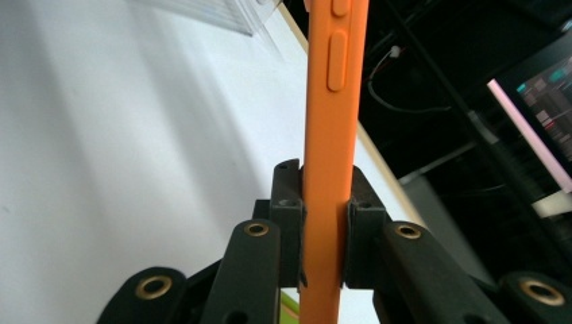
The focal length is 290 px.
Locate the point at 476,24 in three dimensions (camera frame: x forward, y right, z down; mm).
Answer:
(1343, 883, -632)

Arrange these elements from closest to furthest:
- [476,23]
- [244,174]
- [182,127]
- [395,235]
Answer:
[395,235], [182,127], [244,174], [476,23]

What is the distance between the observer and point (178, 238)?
0.524 ft

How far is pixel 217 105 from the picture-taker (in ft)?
0.795

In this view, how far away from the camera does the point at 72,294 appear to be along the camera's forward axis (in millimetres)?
116

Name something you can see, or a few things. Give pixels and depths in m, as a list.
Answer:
- case (333, 101): 0.072 m

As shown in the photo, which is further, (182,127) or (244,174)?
(244,174)

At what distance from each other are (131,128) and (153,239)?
68 mm

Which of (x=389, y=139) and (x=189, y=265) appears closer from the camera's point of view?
(x=189, y=265)

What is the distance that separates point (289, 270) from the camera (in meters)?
0.077

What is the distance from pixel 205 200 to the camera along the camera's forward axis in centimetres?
18.5

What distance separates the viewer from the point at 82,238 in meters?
0.128

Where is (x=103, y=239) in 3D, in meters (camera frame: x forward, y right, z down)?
(0.134, -0.084, 0.036)

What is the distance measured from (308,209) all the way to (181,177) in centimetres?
12.4

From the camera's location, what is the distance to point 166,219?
0.525 feet

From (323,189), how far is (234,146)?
0.162m

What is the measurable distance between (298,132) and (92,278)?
0.755 feet

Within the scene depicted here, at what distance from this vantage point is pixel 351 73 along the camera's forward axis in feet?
0.232
